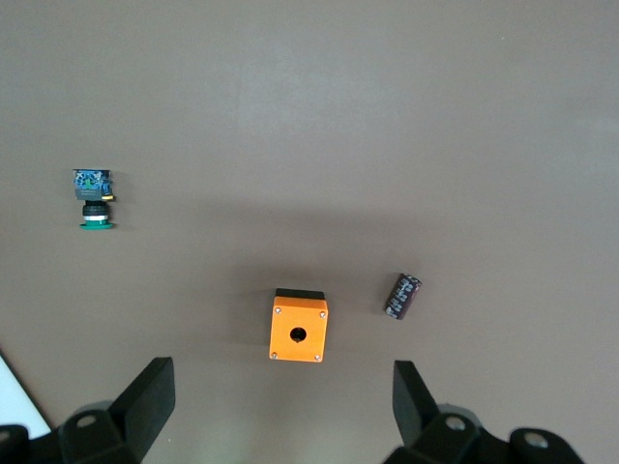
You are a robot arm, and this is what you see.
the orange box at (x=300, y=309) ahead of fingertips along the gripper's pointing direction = 31.9 cm
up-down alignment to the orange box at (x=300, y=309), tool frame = down: 7.7 cm
